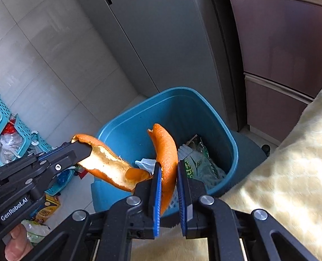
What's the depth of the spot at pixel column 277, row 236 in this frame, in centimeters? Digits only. 5.1
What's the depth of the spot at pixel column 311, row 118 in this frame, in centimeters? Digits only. 11.2
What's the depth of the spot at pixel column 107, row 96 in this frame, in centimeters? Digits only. 137.5
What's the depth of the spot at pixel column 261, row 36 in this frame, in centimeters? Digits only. 39.2
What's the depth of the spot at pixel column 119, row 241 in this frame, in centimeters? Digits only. 5.6
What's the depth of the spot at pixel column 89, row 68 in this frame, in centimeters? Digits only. 116.9
